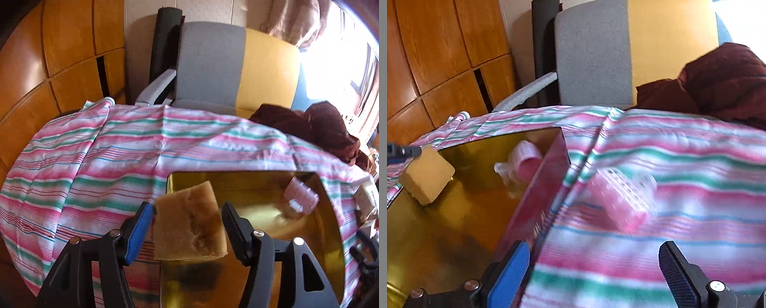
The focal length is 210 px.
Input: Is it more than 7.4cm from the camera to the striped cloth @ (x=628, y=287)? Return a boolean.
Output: True
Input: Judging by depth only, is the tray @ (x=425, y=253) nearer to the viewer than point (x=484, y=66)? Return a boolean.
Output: True
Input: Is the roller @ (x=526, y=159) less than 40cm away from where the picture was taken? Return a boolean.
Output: True
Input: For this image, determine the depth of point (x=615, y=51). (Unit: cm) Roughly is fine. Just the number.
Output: 84
